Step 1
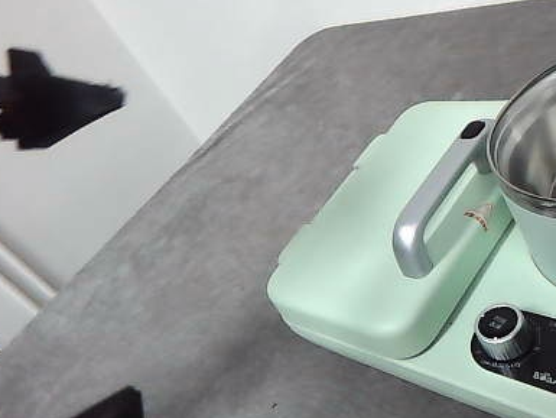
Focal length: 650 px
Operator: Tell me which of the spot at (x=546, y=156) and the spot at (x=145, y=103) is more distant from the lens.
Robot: The spot at (x=145, y=103).
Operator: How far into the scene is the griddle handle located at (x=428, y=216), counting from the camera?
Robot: 0.45 meters.
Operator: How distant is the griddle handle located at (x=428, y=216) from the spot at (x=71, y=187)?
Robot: 1.28 meters.
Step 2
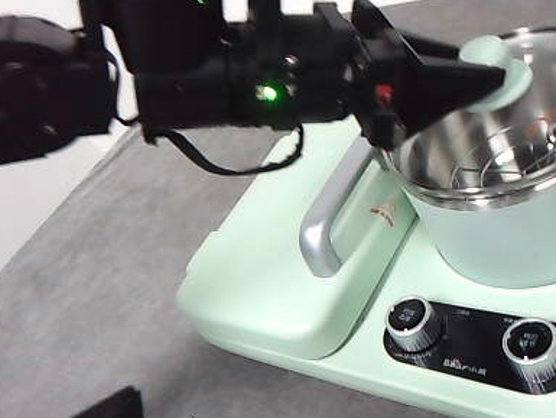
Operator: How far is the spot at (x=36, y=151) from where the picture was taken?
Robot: 0.34 meters.
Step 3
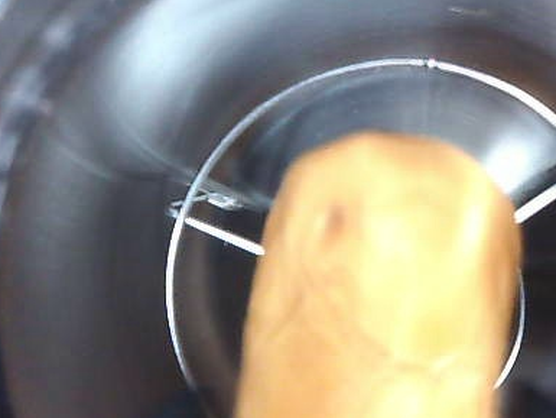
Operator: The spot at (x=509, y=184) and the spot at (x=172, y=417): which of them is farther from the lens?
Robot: The spot at (x=509, y=184).
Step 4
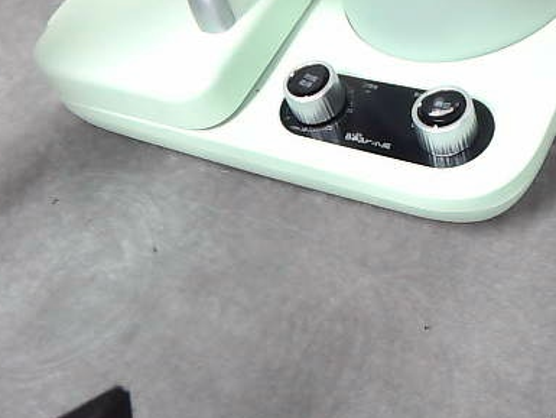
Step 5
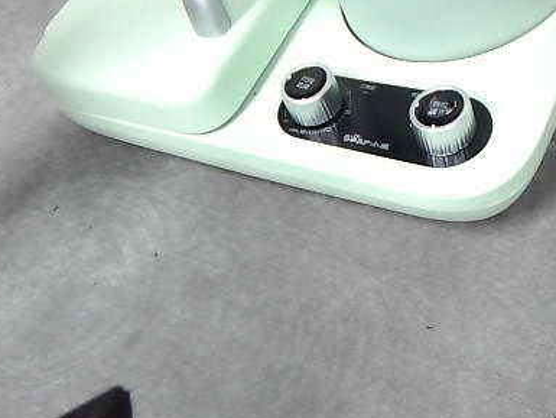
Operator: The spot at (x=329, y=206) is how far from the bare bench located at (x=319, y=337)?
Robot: 0.09 meters.
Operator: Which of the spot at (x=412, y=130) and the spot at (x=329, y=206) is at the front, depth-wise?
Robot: The spot at (x=412, y=130).
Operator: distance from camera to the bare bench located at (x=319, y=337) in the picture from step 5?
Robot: 0.37 meters.
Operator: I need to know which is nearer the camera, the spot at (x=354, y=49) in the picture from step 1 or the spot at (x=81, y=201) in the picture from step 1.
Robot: The spot at (x=354, y=49) in the picture from step 1.
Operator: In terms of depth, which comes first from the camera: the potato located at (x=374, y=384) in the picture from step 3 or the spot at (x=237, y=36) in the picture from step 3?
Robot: The potato located at (x=374, y=384) in the picture from step 3.
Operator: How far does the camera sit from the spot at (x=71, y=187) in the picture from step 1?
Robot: 1.59 meters.
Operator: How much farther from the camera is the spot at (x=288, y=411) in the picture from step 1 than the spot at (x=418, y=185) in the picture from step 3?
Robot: 0.45 meters.
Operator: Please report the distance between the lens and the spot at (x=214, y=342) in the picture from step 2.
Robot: 0.54 meters.
